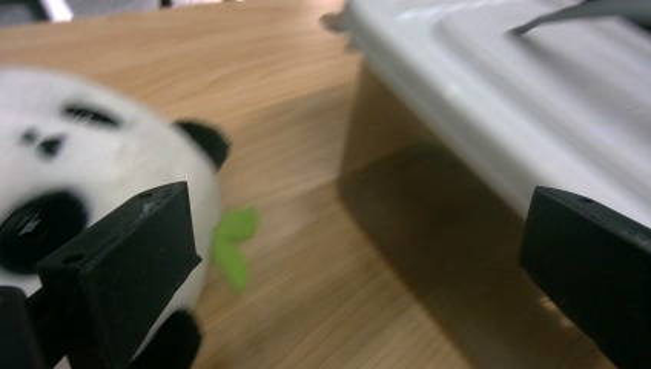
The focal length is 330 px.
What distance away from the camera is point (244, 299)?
0.189 meters

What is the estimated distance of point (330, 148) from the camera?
0.274 m

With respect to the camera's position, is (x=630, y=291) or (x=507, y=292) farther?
(x=507, y=292)

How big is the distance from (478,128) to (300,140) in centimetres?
15.3

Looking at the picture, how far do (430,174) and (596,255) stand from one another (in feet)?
0.703

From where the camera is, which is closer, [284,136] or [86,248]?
[86,248]

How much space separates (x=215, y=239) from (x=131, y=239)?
95 mm

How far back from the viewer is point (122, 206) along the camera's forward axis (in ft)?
0.239

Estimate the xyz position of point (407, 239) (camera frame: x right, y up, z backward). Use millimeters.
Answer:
(58, -38, -235)

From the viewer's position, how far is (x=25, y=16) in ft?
4.053

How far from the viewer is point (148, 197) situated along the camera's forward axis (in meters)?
0.076

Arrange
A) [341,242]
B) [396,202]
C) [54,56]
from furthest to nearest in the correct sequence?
[54,56], [396,202], [341,242]

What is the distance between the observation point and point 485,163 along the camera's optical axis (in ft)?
0.489

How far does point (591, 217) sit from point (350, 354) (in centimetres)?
14.9

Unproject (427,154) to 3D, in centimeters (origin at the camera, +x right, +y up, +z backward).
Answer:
(9.0, 2.7, -29.3)

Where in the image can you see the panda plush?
(68, 202)

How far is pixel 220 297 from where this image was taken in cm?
18.7

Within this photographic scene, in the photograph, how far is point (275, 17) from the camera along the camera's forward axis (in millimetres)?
382
